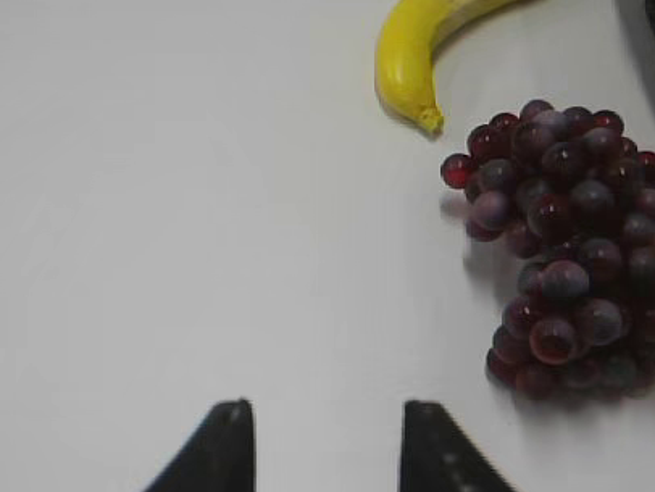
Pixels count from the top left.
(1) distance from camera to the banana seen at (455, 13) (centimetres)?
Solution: 47.6 cm.
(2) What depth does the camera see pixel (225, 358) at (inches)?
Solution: 14.3 in.
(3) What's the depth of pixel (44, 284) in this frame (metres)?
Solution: 0.395 m.
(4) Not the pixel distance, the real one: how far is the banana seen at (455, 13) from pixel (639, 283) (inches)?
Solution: 8.8 in.
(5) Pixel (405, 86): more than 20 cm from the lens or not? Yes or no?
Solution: Yes.
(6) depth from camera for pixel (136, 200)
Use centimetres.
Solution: 42.5 cm.
